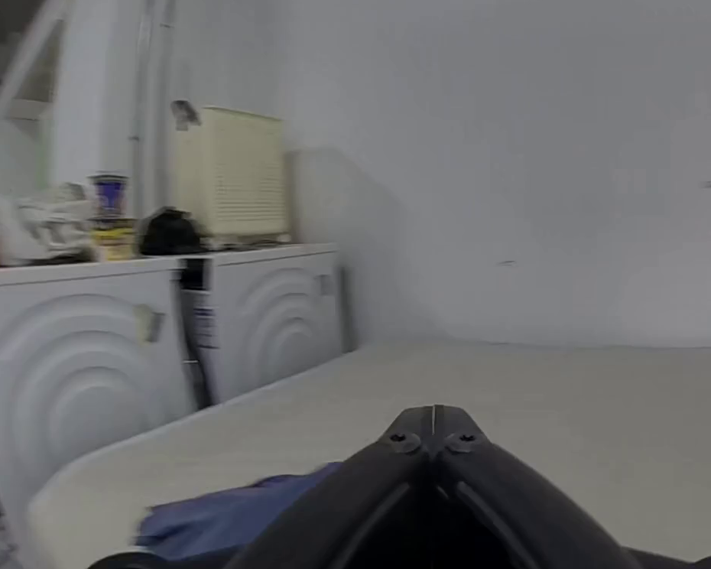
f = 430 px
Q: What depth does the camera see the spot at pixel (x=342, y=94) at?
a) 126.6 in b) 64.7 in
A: b
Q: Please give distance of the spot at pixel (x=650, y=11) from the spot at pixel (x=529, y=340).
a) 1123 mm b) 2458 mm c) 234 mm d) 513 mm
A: a
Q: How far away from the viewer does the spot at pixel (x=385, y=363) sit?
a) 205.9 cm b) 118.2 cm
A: b
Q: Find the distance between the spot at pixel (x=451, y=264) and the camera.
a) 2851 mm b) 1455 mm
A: b
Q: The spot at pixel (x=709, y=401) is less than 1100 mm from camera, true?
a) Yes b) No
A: a
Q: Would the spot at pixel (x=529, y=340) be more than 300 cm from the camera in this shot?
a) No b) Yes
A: a
